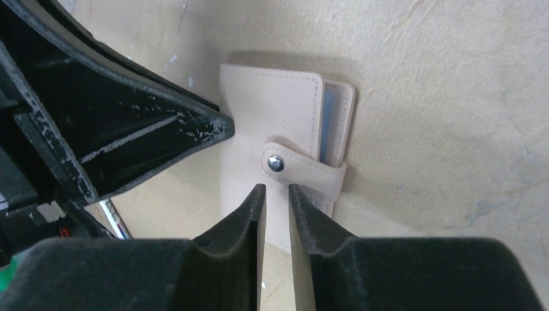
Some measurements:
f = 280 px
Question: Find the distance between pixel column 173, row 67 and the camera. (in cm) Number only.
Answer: 20.2

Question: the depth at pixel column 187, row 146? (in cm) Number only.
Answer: 15.5

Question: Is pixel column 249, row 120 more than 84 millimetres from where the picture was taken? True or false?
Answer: true

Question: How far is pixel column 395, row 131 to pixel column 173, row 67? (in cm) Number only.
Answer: 15.8

